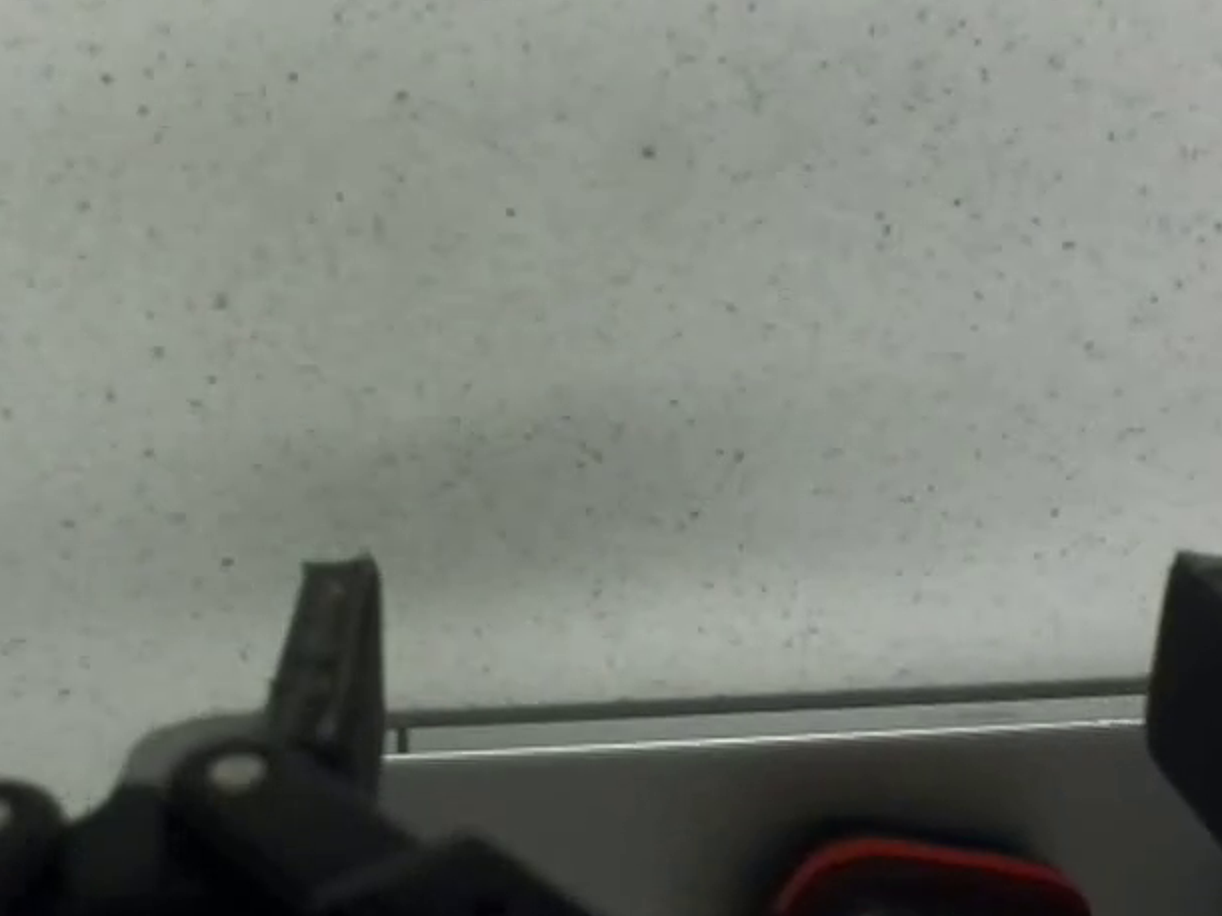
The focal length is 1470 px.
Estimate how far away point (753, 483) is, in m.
0.319
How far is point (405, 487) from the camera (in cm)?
31.4
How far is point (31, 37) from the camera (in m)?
0.266
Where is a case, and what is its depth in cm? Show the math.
Pixel: (929, 887)
Endpoints: (780, 882), (1087, 902)
Size in the image = sqrt((1087 - 780)^2 + (902 - 882)^2) = 308 px
Actual size: about 6.9 cm
Distance = focal length * actual size / size in the image = 1470 * 6.9 / 308 = 32.9 cm
